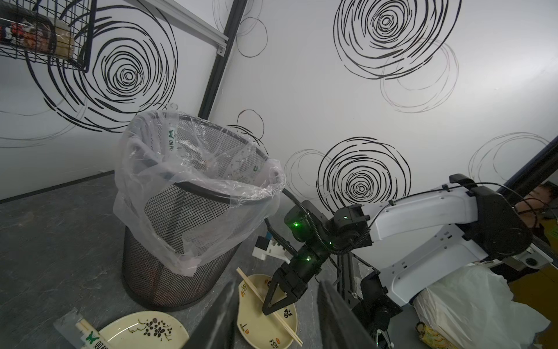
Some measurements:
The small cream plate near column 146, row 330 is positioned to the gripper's left.
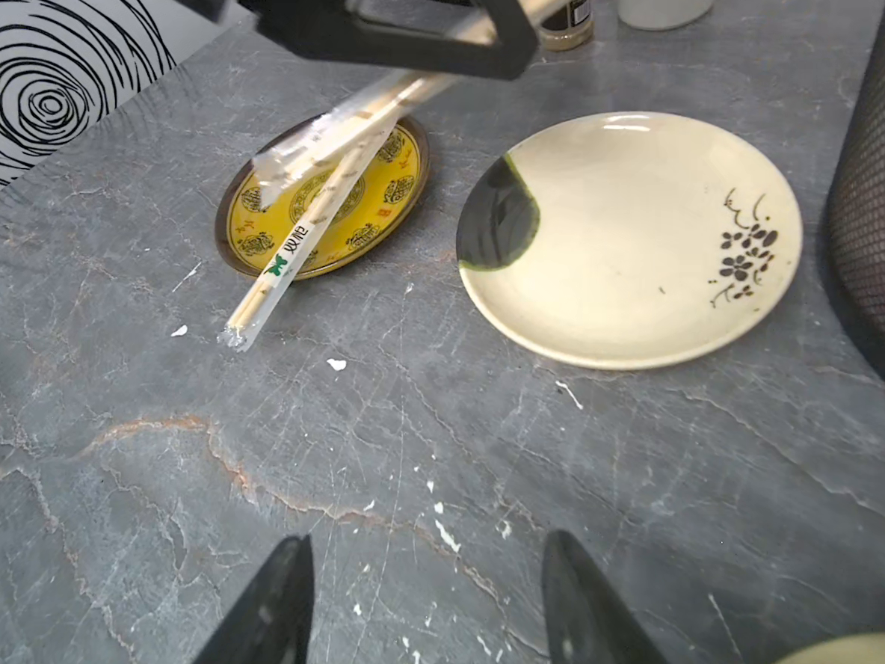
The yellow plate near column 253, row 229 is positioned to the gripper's left.
